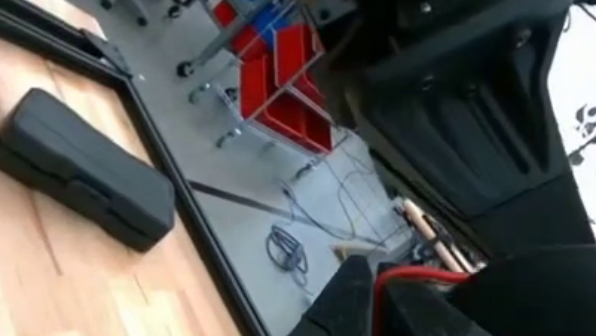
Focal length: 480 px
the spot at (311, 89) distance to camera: 10.8 ft
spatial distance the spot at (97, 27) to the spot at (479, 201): 2.4 ft
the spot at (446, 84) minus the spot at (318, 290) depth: -8.8 ft
